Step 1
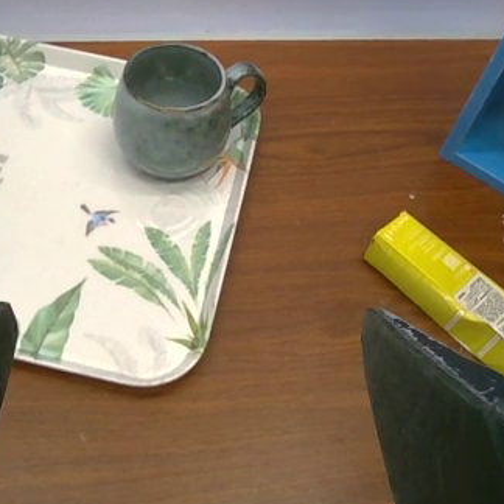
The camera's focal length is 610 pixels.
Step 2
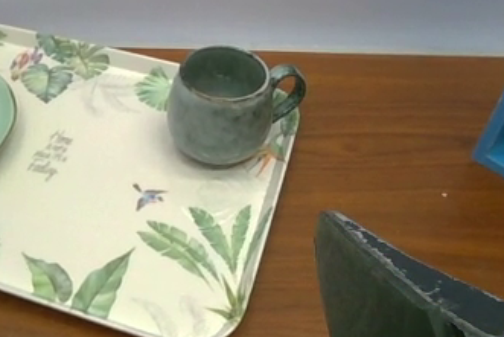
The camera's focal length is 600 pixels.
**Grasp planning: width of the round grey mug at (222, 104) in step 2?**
About 4 in, judging by the image.

